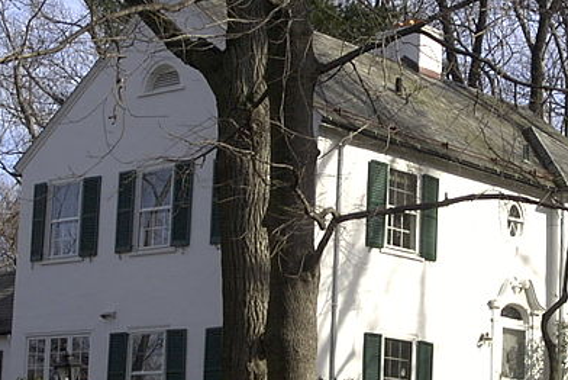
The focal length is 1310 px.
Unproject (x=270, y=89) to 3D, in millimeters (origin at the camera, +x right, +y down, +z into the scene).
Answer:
(-128, -941, 12356)

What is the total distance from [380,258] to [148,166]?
12.7ft

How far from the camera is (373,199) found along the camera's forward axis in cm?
2023

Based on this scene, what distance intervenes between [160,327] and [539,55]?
12.7m

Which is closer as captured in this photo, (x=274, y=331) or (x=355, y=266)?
(x=274, y=331)

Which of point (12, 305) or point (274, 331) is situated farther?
point (12, 305)

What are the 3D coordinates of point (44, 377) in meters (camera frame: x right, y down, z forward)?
(-4.05, 3.17, 22.15)

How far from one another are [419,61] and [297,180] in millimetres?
14469

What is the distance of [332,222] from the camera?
1102 centimetres

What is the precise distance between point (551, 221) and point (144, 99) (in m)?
7.56

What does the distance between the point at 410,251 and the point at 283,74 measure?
29.5 feet

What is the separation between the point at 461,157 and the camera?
21.9 meters

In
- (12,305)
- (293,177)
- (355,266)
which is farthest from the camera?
(12,305)

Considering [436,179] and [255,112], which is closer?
[255,112]

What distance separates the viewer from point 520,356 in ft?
74.8

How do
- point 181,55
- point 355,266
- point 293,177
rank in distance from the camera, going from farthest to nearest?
1. point 355,266
2. point 181,55
3. point 293,177

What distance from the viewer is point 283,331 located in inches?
455

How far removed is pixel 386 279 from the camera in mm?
20403

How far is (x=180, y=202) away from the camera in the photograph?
20.3 metres

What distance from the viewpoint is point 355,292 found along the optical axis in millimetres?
19826

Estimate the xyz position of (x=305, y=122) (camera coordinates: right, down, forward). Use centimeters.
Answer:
(19, -62, 1205)

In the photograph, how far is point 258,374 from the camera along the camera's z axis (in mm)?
14756

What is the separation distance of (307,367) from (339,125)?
842 centimetres
